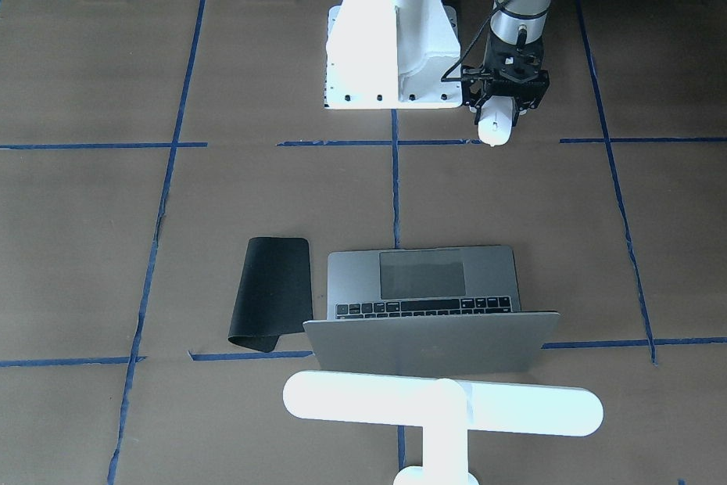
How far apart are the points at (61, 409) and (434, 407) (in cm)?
63.1
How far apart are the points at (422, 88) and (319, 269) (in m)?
0.41
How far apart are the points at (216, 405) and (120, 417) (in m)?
0.14
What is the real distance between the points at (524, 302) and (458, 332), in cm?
24.6
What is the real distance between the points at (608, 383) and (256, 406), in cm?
53.0
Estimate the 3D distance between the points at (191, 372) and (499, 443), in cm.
47.1
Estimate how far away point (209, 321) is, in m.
0.84
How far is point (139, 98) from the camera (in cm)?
101.5
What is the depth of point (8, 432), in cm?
76.1
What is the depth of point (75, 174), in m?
0.94
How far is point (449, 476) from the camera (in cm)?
43.4
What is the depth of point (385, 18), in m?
0.92
